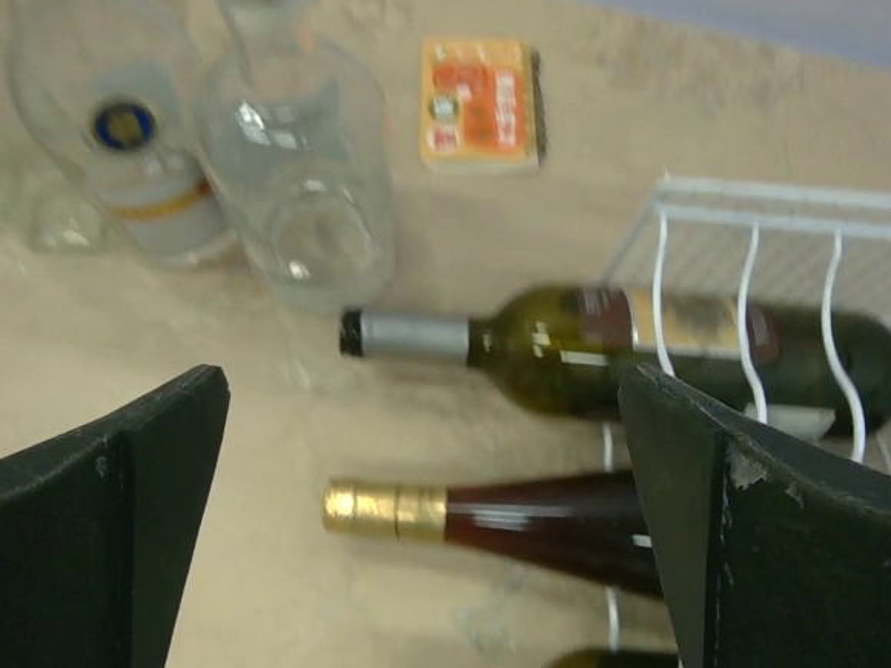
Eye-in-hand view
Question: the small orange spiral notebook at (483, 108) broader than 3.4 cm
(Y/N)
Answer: Y

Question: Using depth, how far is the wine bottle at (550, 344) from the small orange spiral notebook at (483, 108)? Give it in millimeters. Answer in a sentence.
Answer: The real-world distance between the wine bottle at (550, 344) and the small orange spiral notebook at (483, 108) is approximately 208 mm.

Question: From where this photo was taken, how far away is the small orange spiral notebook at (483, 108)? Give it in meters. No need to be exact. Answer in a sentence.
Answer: The small orange spiral notebook at (483, 108) has a depth from the camera of 0.47 m.

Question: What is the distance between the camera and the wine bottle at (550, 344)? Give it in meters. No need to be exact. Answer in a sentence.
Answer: The estimated depth of the wine bottle at (550, 344) from the camera is 0.34 m.

